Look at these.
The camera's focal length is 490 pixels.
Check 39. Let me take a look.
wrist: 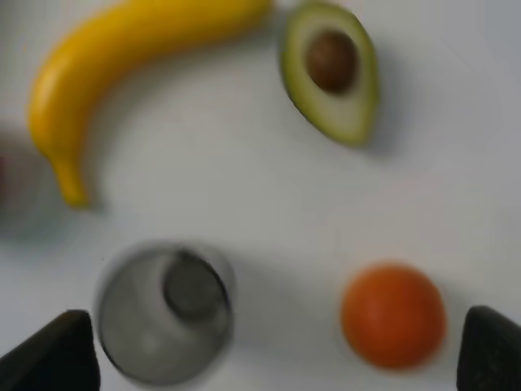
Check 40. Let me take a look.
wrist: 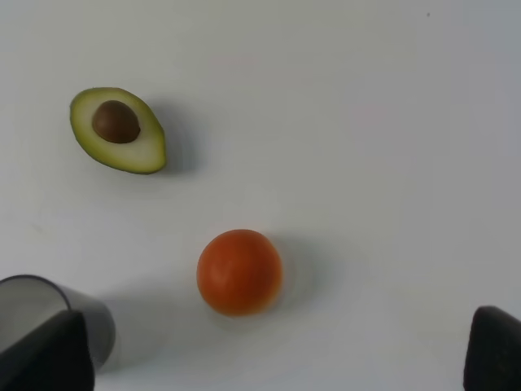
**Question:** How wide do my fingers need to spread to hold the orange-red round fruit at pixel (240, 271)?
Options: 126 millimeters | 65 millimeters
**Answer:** 65 millimeters

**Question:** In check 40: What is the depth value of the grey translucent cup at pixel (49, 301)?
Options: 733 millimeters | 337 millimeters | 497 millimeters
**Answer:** 337 millimeters

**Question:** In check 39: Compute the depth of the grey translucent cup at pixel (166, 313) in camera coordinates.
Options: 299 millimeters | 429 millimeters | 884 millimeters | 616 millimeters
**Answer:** 299 millimeters

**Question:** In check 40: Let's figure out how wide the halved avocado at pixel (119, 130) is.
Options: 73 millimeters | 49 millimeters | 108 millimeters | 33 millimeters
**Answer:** 73 millimeters

